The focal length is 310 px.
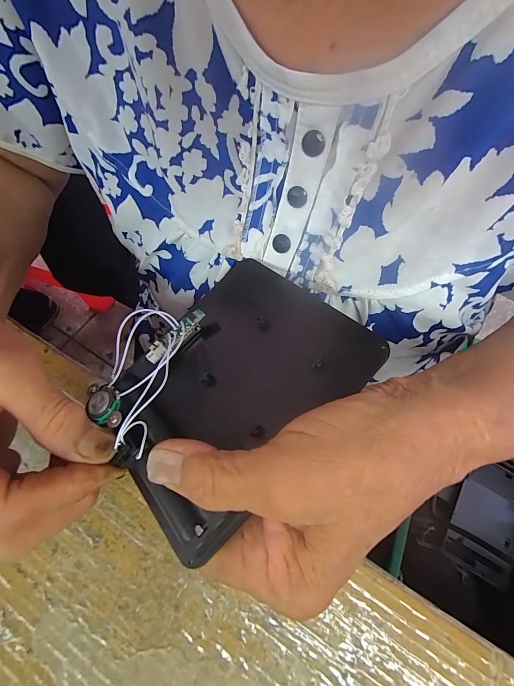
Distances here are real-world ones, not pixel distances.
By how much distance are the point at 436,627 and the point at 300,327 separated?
18.4 centimetres

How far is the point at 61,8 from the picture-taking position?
158 mm

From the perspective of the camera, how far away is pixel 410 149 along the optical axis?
0.139 metres

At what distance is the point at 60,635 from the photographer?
0.174m

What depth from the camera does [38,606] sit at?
0.587ft

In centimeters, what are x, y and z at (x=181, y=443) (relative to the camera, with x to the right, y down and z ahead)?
(-3.2, 4.3, 13.3)

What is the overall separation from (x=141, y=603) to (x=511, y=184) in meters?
0.284

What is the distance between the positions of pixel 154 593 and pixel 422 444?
17.5 cm

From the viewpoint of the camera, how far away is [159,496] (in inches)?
5.47

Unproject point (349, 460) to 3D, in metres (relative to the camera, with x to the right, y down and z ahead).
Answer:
(0.031, 0.039, 0.104)

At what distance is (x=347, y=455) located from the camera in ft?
0.343

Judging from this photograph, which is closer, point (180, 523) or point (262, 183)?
point (180, 523)

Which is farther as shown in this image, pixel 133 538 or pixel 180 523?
pixel 133 538

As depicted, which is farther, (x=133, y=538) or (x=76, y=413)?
(x=133, y=538)

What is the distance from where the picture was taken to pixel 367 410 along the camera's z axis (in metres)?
0.116

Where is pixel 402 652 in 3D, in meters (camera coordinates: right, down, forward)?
(0.079, 0.168, 0.169)

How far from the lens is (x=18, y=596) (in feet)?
0.592

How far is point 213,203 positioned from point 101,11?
0.332 feet

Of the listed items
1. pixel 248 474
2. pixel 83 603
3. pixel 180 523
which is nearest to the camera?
pixel 248 474

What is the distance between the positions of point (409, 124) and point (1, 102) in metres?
0.267

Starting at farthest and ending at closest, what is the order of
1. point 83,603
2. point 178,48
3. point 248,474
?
point 83,603 → point 178,48 → point 248,474

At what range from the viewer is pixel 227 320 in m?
0.195

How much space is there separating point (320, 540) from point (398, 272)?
5.52 inches
